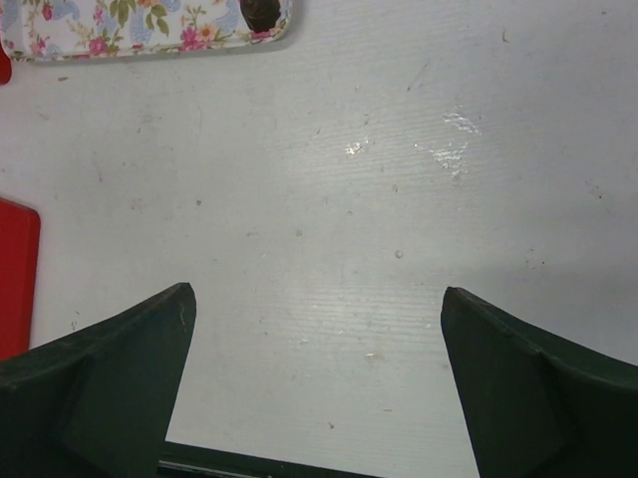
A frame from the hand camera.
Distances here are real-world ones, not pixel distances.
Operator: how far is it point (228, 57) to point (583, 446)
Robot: The distance is about 343 mm.
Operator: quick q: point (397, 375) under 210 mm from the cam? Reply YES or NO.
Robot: NO
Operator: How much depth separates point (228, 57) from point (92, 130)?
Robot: About 58 mm further away.
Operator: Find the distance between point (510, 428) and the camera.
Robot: The depth is 93 mm.
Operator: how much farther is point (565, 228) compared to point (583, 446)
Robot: By about 202 mm.
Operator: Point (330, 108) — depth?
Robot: I'd estimate 315 mm.
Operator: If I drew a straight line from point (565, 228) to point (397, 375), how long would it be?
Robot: I'd say 155 mm.
